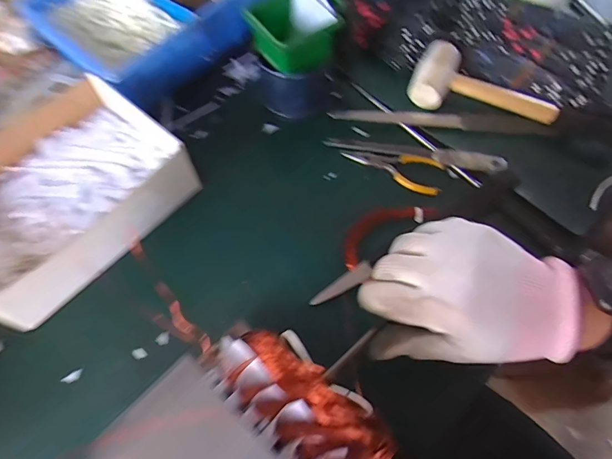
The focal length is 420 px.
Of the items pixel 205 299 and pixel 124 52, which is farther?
pixel 124 52

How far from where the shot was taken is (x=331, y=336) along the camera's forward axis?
0.459 meters

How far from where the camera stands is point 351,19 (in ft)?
1.927

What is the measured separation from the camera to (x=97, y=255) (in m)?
0.448

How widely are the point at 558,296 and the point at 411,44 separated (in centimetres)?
42.1

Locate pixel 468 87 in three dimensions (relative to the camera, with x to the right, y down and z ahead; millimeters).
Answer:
(208, -182, 539)

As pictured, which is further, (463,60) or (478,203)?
(463,60)

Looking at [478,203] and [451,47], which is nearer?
[478,203]

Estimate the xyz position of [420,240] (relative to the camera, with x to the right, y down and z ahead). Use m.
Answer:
(0.081, 0.008, 0.296)

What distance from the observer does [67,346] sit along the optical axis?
17.85 inches

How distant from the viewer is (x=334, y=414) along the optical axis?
0.749 feet

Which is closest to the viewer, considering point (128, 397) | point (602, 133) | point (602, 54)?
point (128, 397)

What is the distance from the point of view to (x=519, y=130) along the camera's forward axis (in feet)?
1.772

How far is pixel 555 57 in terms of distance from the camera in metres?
0.558

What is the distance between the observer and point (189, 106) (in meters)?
0.585

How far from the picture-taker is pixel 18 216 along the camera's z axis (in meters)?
0.455

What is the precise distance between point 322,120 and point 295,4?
0.444 ft

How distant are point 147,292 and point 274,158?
0.225m

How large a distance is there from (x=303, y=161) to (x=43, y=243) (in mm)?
307

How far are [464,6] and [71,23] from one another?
556 mm

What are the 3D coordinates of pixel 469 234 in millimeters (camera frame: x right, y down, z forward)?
(112, 4, 286)

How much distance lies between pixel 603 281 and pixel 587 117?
33.2cm

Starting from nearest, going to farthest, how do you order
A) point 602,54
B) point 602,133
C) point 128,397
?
point 128,397
point 602,133
point 602,54
